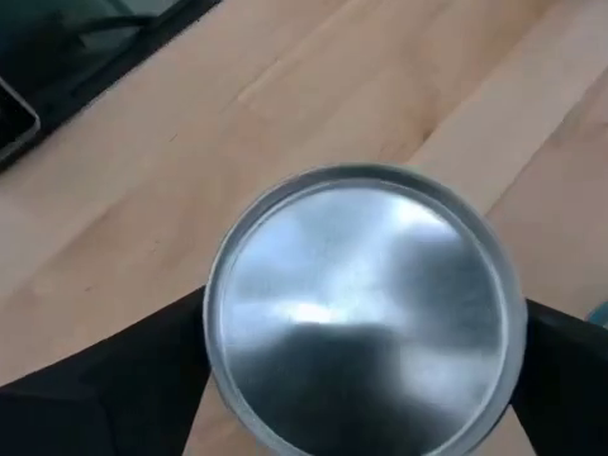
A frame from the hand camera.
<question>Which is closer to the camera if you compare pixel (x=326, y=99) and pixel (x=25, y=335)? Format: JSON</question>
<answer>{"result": "pixel (x=25, y=335)"}</answer>
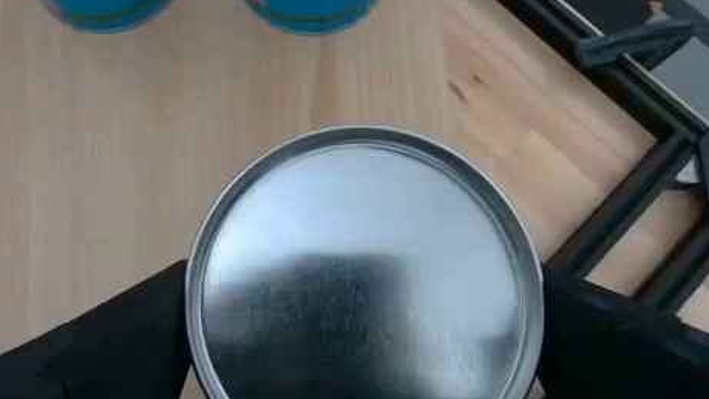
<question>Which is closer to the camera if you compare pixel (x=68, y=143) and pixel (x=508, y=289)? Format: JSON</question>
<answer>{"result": "pixel (x=508, y=289)"}</answer>
